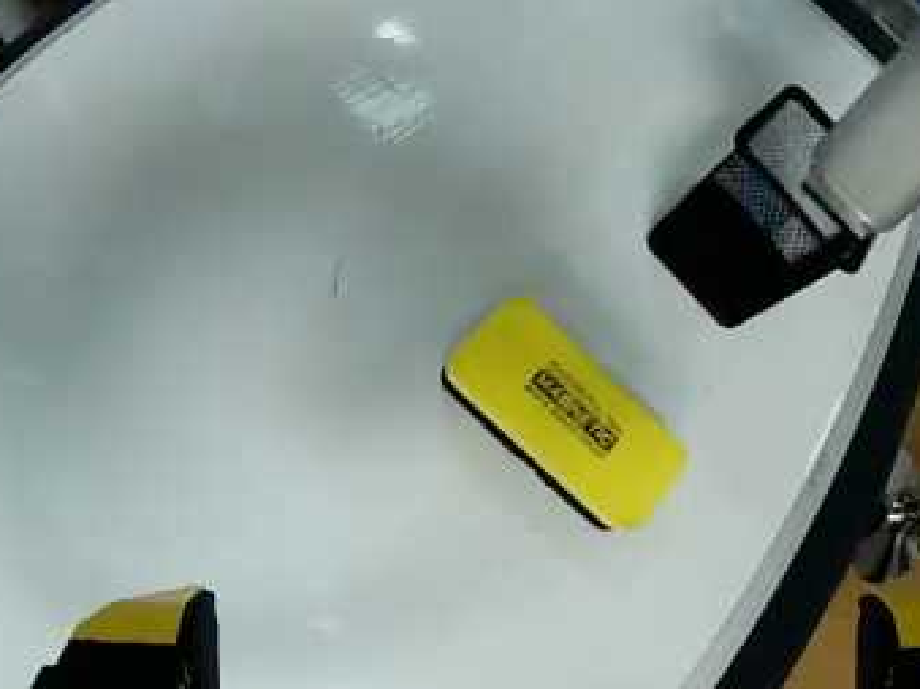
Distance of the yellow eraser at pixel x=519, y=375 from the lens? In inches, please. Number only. 9.6
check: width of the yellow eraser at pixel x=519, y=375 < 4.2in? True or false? true
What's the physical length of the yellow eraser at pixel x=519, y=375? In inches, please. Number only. 4.3
